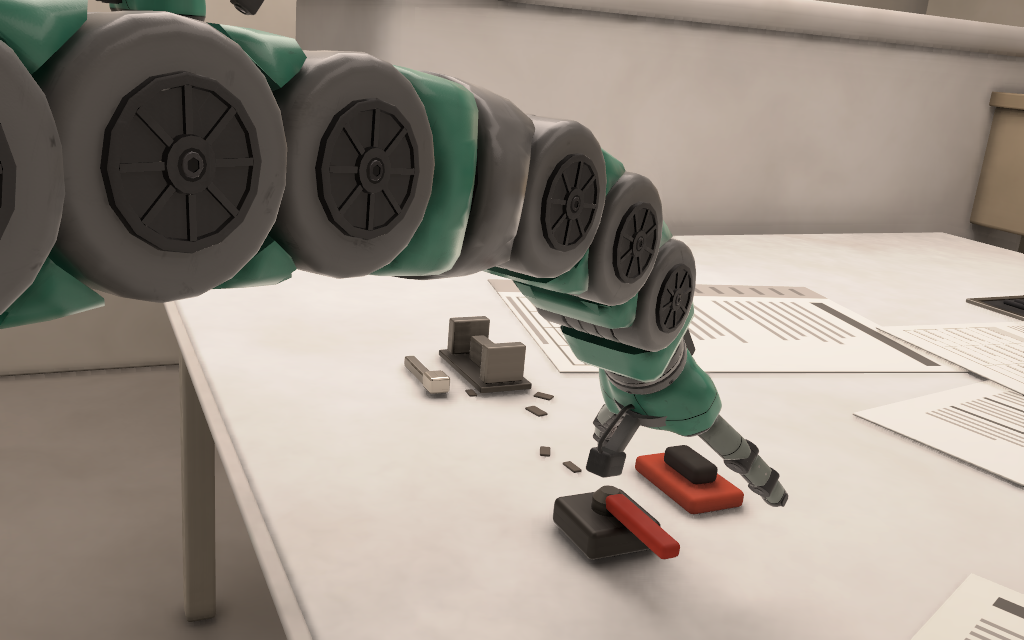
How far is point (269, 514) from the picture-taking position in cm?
79.7

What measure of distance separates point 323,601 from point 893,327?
1.15m

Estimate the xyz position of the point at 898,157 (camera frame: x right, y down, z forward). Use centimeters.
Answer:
(106.1, -44.6, 255.6)

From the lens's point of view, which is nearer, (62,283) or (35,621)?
(62,283)

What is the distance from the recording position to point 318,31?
228.0cm

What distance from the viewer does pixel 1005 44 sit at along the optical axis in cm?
256.4

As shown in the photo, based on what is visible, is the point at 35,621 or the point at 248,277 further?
the point at 35,621

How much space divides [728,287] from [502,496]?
0.97 meters

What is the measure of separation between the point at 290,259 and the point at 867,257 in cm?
201.4

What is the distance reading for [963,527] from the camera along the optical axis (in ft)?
2.89

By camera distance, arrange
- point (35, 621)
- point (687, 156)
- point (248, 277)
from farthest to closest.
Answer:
1. point (687, 156)
2. point (35, 621)
3. point (248, 277)

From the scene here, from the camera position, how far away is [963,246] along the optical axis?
93.23 inches

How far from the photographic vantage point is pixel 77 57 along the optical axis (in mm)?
237

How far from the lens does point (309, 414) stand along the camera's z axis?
1005 mm

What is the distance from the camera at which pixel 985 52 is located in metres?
2.58

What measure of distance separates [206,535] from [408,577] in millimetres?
1193

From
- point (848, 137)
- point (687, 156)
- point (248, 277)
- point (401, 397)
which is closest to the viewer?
point (248, 277)

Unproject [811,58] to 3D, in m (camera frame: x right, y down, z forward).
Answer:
(0.749, -0.654, 2.329)

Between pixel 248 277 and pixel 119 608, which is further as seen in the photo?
pixel 119 608

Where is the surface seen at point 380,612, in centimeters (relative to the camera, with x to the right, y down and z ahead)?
(-9.5, 21.2, 67.6)

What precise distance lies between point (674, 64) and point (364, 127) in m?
1.97

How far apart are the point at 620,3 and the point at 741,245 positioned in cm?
60.3

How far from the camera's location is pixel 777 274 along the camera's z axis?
186.9cm
